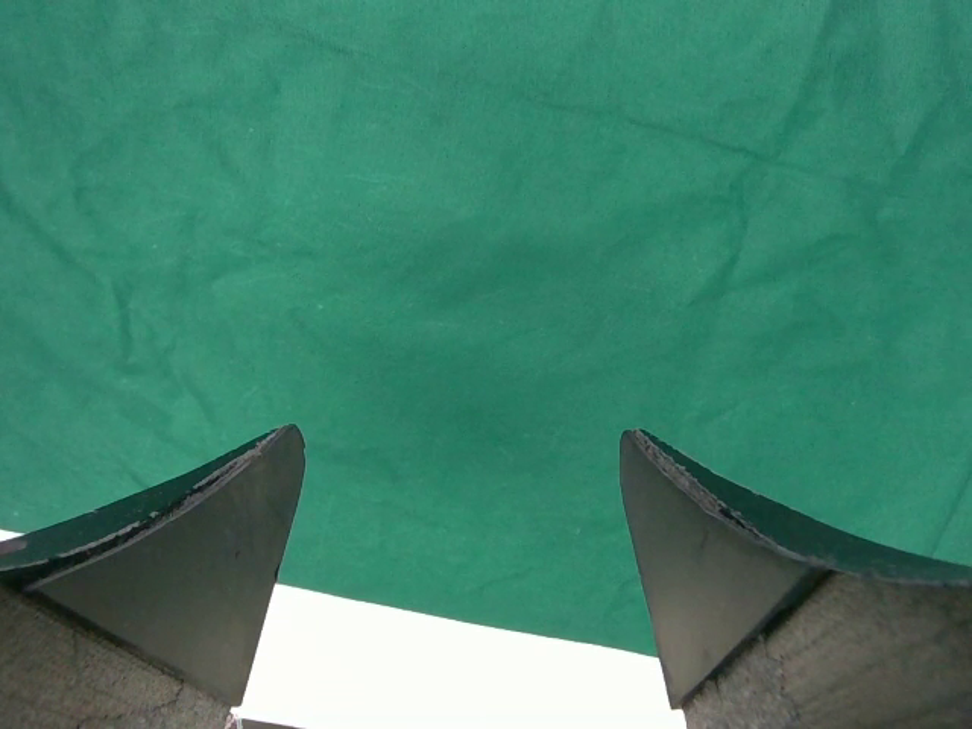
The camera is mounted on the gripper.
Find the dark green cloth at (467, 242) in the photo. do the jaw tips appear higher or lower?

Lower

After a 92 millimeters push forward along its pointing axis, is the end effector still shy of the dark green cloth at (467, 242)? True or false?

True

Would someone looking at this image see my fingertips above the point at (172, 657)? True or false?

True

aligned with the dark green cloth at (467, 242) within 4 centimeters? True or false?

False

